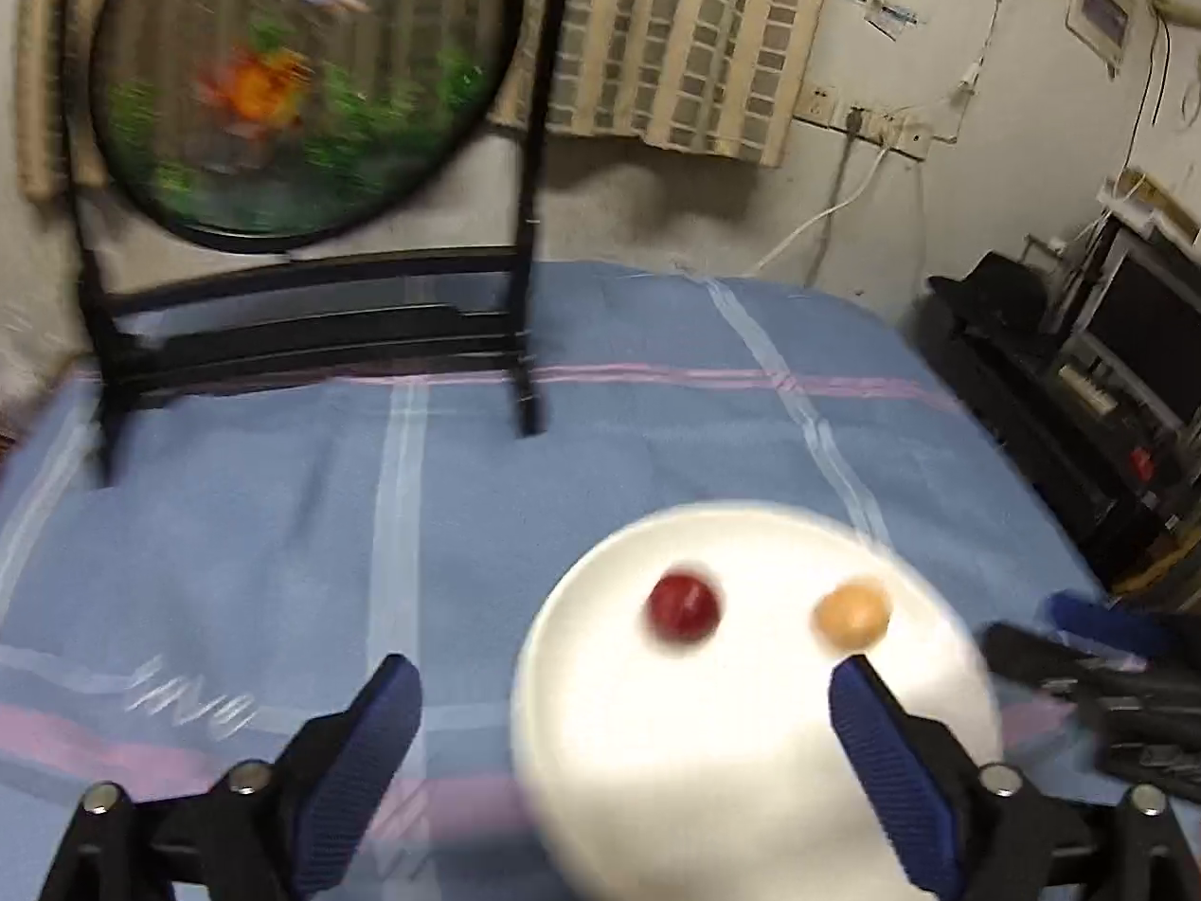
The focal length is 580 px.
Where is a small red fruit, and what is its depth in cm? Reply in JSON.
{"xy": [683, 608], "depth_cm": 27.3}
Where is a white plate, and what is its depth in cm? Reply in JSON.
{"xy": [719, 829], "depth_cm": 23.2}
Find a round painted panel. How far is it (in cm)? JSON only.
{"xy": [293, 62], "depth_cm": 23.4}
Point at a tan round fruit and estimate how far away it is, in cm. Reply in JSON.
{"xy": [853, 616], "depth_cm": 29.6}
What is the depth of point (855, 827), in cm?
23.7
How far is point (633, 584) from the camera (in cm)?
30.4
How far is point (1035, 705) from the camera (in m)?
0.29
